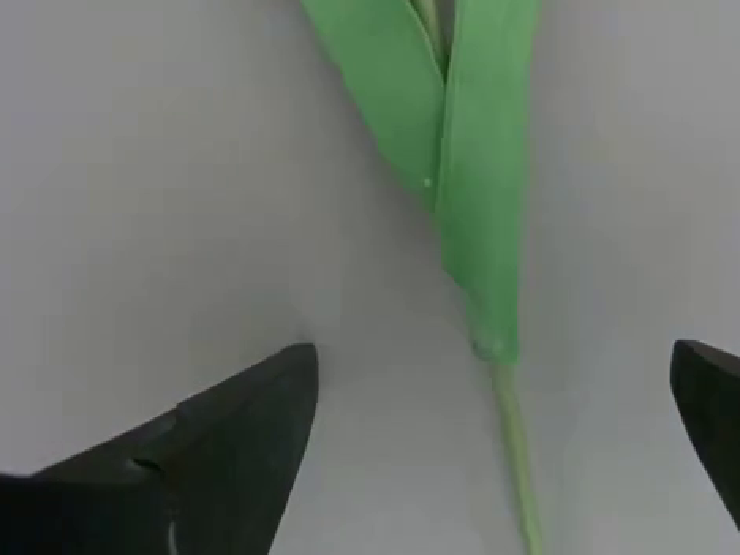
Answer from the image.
Query: Please report the distance between the fingertips and the green stem at (513, 426).
Result: 16 millimetres
